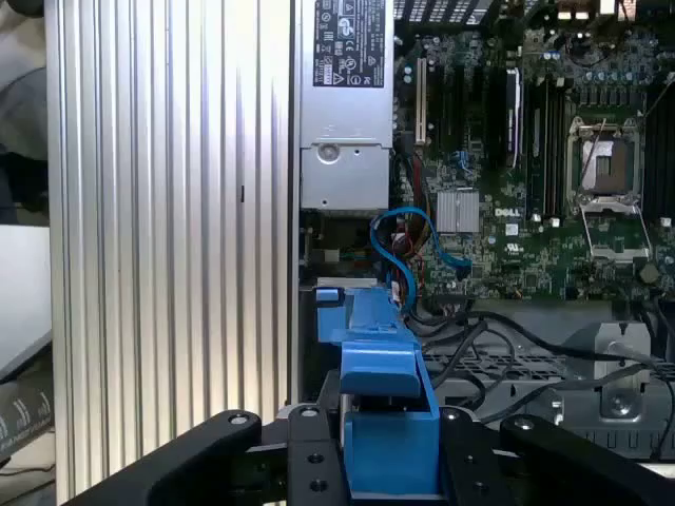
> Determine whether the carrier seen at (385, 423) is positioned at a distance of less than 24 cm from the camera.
Yes
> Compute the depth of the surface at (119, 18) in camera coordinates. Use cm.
44.7 cm
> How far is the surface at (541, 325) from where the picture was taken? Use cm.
45.7 cm
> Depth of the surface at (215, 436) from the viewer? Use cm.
9.7 cm
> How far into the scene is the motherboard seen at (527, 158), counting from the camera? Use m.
0.432 m
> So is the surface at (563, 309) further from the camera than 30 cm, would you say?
Yes
